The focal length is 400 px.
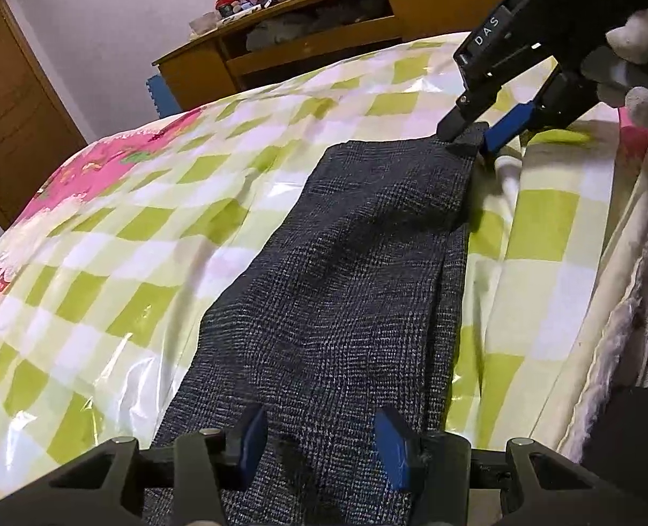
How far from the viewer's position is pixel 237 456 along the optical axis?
9.2 centimetres

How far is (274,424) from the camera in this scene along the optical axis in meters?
0.16

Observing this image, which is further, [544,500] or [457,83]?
[457,83]

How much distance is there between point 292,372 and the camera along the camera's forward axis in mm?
182

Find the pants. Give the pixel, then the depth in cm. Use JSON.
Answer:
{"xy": [348, 291], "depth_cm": 21.8}

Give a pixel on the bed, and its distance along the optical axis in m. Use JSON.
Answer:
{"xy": [102, 248], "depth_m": 0.377}

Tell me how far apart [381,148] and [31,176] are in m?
2.75

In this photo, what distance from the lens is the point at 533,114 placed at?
0.773 feet

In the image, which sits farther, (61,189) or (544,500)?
(61,189)

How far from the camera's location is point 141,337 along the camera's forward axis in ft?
0.85

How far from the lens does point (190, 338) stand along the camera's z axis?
9.71 inches

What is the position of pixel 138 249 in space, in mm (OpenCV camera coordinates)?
(-177, -17, 353)

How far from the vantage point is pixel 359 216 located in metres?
0.24

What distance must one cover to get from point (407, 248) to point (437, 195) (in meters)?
0.04

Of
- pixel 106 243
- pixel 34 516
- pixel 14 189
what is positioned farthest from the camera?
pixel 14 189

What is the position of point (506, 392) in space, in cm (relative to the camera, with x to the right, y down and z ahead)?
(7.1, 4.8, 13.7)

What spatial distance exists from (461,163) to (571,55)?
11.5cm

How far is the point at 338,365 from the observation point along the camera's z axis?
17.7cm

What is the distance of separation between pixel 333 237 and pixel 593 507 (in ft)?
0.64
